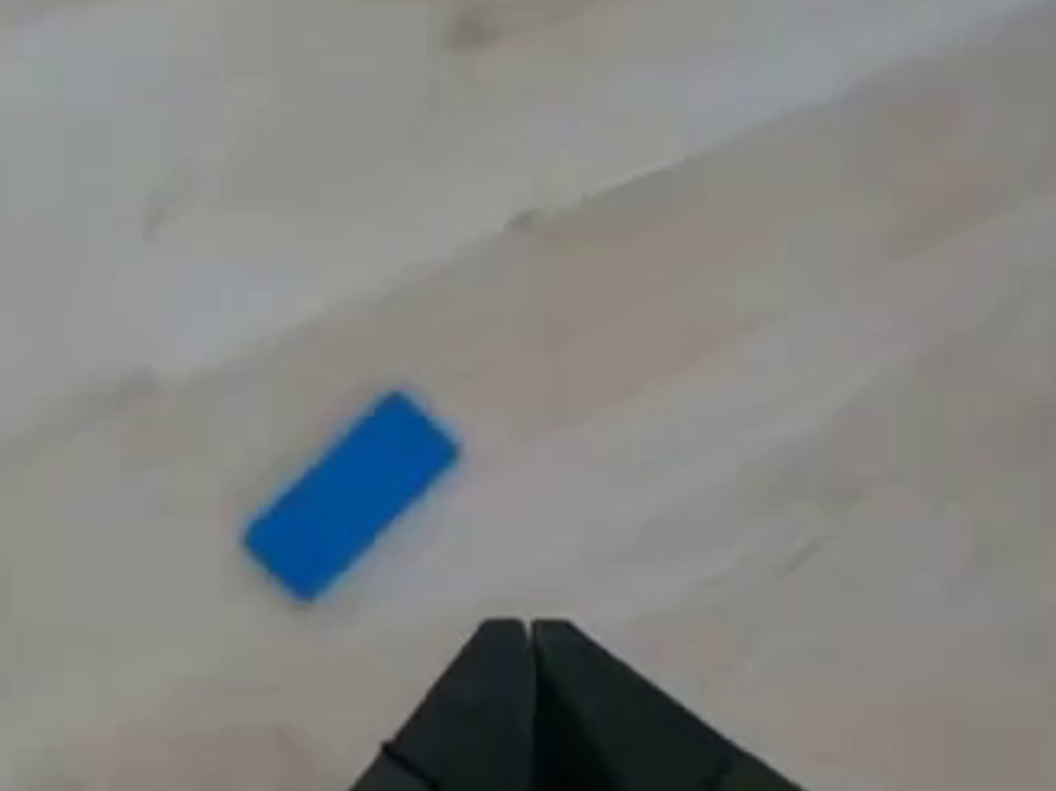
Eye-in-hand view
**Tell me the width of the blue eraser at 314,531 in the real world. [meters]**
Approx. 0.020m

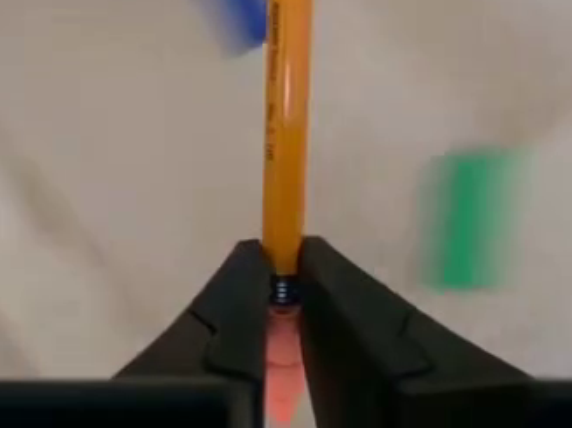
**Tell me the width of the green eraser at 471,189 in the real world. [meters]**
Approx. 0.028m

